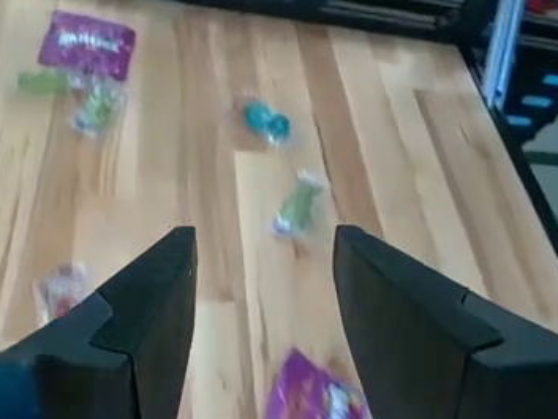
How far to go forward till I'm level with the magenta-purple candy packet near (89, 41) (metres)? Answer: 0.416 metres
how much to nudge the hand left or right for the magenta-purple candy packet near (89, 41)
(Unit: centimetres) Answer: 14.5 centimetres to the left
